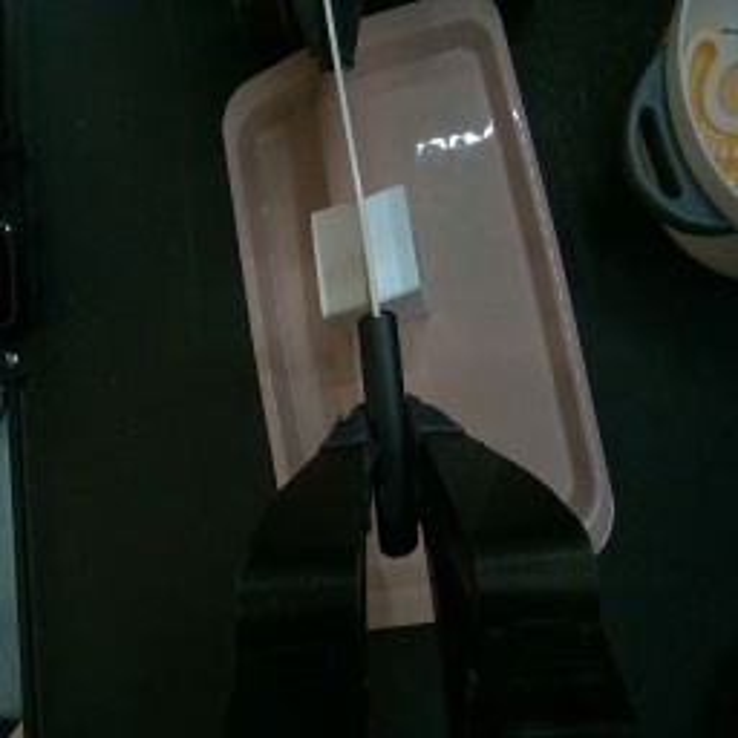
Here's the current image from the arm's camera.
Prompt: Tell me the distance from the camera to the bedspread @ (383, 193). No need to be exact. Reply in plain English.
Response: I can't see the bedspread here.

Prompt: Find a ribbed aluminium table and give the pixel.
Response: I don't see a ribbed aluminium table.

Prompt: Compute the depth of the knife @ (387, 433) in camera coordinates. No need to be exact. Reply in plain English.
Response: Roughly 12 centimetres from the viewpoint.

